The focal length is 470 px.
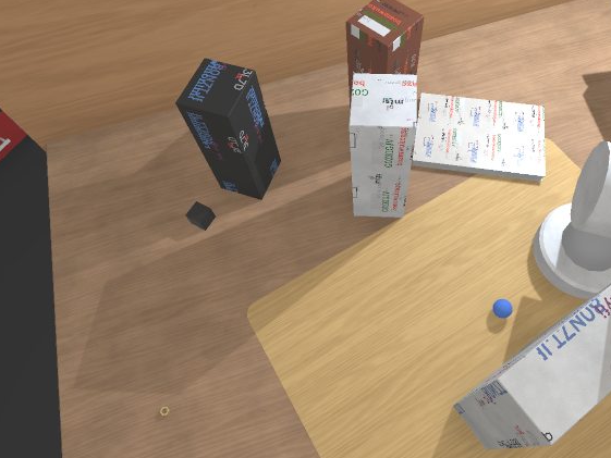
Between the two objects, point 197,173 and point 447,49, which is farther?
point 447,49

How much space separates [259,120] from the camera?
2.072ft

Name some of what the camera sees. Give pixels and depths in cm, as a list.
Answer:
- book (480, 137): 71.1 cm
- block (200, 215): 69.4 cm
- box (381, 141): 52.3 cm

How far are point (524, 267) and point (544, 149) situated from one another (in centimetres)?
19.6

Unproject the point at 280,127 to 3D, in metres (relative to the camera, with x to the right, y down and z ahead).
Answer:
(-0.039, -0.168, 0.781)

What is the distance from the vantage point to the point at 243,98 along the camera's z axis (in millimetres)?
571

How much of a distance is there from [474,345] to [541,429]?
24.6cm

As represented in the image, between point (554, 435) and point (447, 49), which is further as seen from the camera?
point (447, 49)

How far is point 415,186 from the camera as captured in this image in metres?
0.704

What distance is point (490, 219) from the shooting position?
26.20 inches

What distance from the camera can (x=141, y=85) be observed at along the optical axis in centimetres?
76.4

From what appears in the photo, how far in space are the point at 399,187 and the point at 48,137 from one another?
1.912 ft

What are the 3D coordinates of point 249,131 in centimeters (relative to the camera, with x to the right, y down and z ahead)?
(-7.0, -12.7, 61.4)

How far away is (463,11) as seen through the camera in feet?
2.607

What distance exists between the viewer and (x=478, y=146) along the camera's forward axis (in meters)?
0.704

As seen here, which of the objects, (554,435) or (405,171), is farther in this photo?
(405,171)

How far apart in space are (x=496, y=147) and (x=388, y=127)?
0.287 metres

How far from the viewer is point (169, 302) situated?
2.198ft
